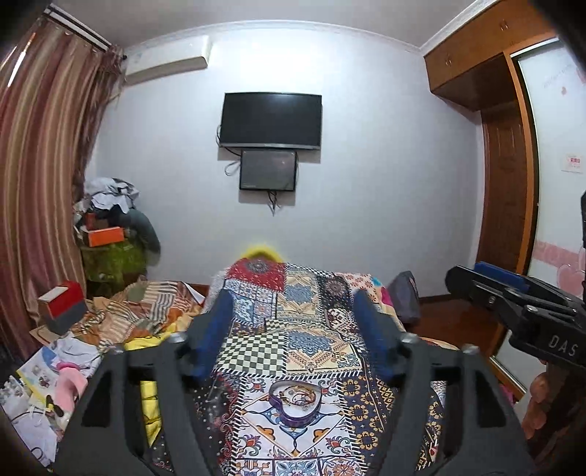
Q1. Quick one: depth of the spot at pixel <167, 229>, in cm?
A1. approx. 163.0 cm

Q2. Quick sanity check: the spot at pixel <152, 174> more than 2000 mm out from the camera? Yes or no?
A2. no

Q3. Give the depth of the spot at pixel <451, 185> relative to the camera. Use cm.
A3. approx. 167.6 cm

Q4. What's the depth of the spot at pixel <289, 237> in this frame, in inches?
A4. approx. 67.1 in

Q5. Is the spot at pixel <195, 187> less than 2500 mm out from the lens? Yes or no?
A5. yes

